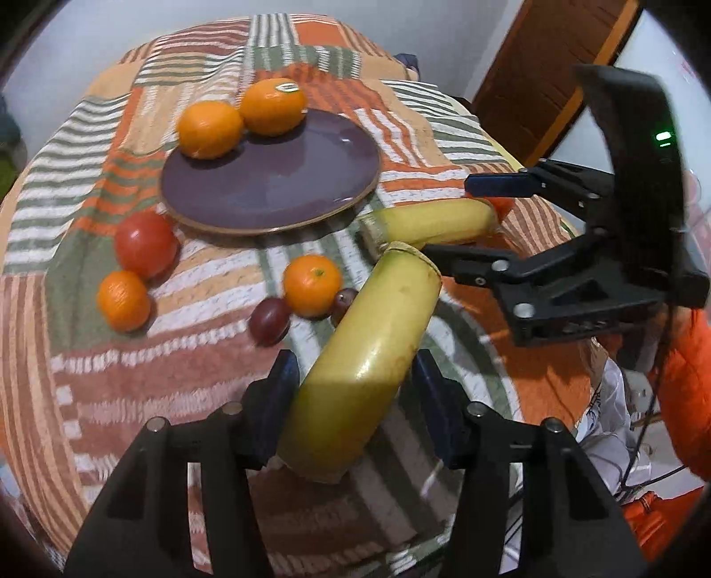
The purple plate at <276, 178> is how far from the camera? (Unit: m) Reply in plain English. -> Somewhere near 0.201m.
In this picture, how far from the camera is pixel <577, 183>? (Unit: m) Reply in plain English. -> The camera is 0.124m from pixel <577, 183>.
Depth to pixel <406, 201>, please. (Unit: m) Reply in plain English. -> The depth is 0.210m.
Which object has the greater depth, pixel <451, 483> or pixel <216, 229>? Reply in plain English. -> Pixel <216, 229> is the farther one.
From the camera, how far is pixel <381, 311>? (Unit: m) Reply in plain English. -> Roughly 0.110m from the viewpoint.
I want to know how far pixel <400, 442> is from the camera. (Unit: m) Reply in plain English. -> Depth: 0.111m.
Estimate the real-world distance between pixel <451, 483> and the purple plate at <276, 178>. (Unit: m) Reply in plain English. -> That's roughly 0.235m.
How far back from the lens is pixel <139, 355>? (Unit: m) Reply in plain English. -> It's roughly 0.120m from the lens.
